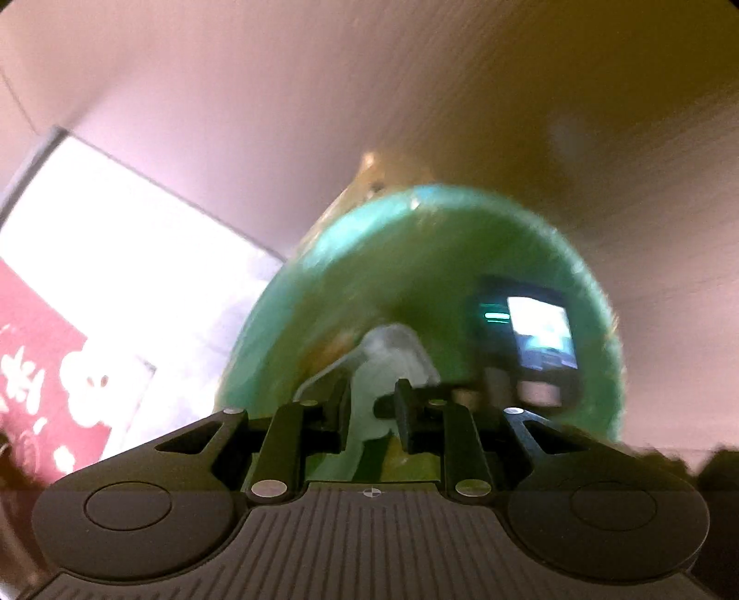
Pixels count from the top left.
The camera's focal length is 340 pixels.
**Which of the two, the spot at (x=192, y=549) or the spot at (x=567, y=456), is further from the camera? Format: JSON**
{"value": "spot at (x=567, y=456)"}

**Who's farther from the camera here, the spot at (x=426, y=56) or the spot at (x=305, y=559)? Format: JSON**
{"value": "spot at (x=426, y=56)"}

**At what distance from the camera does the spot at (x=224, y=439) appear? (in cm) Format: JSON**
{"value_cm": 7.6}

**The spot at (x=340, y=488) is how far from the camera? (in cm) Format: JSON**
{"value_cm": 6.1}

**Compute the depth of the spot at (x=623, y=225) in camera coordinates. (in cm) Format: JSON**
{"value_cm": 19.1}

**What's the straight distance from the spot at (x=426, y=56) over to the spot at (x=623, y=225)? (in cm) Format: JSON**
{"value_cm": 17.2}

